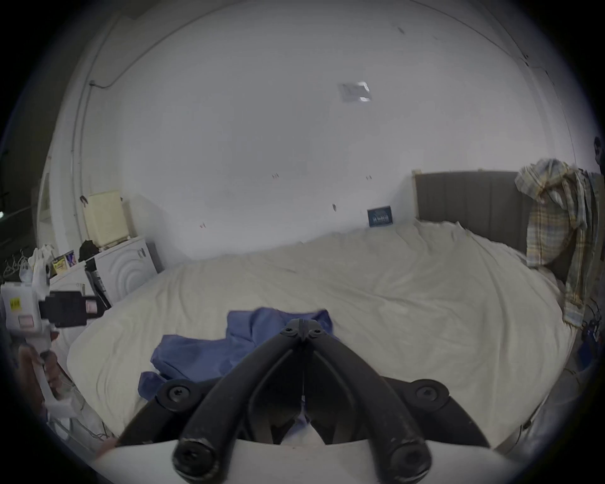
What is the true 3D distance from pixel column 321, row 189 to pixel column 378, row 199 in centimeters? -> 39 cm
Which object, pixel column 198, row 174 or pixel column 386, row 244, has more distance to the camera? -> Pixel column 198, row 174
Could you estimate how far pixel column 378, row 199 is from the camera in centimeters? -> 113 cm
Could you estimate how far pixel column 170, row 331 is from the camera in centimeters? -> 43 cm
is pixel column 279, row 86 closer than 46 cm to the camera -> No
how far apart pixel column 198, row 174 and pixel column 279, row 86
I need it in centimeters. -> 86 cm
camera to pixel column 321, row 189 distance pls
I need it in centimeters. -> 113 cm
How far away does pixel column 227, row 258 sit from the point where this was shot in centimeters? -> 113 cm
